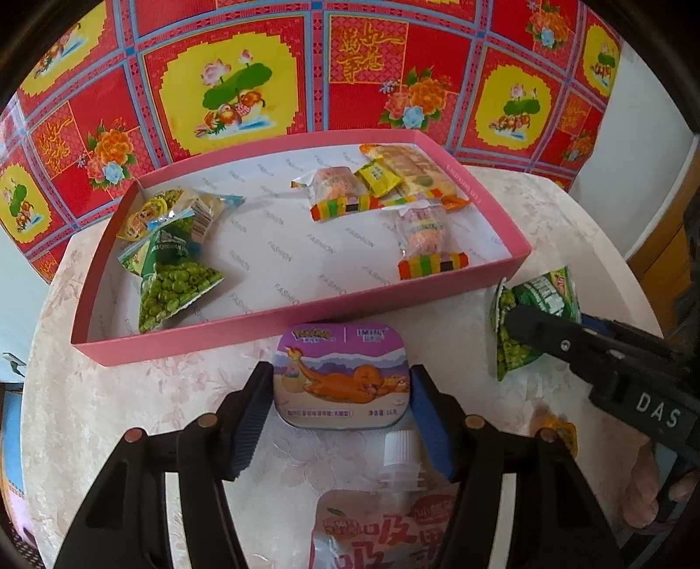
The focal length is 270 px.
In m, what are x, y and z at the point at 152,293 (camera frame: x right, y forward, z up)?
(-0.097, 0.115, 0.003)

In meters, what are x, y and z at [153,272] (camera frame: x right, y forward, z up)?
(-0.096, 0.113, 0.013)

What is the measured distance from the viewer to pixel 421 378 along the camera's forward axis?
0.329 ft

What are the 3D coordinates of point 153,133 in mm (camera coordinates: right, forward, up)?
(-163, 158, 144)

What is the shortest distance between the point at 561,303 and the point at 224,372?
182 millimetres

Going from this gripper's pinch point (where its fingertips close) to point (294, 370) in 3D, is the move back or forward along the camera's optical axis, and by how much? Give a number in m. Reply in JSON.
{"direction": "back", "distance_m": 0.023}

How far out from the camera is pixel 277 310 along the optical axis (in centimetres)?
11.1

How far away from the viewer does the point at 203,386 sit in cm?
11.9

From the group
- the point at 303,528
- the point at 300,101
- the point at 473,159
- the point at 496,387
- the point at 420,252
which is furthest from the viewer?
the point at 473,159

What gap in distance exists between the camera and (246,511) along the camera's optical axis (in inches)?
3.45

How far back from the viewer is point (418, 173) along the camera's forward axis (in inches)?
7.33

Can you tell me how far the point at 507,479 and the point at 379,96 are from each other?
29.2cm

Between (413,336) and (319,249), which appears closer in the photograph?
(413,336)

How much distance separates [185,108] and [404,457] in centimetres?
27.7

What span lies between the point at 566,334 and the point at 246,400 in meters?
0.134

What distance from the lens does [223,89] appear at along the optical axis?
15.1 centimetres

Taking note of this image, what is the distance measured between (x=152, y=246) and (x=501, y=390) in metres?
0.205

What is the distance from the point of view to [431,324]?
0.466 feet

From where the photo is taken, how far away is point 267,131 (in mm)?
197

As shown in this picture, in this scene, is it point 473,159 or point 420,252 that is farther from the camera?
point 473,159

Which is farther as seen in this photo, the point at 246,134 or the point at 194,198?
the point at 246,134

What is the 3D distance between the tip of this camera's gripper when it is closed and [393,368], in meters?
0.032

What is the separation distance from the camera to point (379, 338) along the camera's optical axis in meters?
0.117

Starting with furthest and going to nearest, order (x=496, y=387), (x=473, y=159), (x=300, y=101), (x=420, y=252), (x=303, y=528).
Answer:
(x=473, y=159), (x=300, y=101), (x=420, y=252), (x=496, y=387), (x=303, y=528)

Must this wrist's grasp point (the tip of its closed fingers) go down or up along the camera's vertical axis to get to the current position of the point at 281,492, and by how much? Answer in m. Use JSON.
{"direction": "down", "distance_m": 0.052}

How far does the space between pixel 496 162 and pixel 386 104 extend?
170 millimetres

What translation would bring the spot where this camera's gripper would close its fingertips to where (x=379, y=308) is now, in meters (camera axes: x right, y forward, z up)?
(0.020, 0.001, 0.030)
